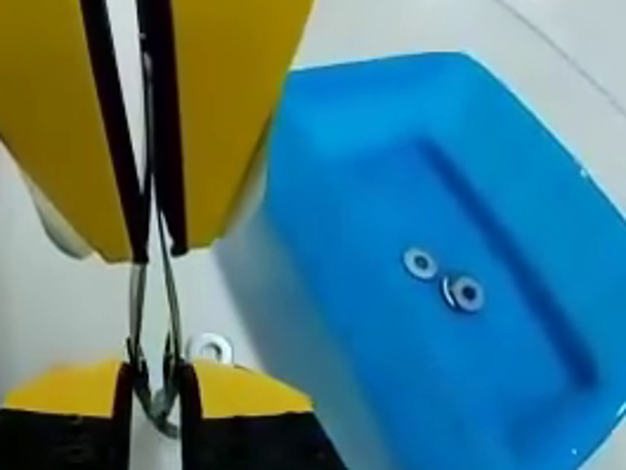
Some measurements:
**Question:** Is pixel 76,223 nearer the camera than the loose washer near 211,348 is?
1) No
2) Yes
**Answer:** 2

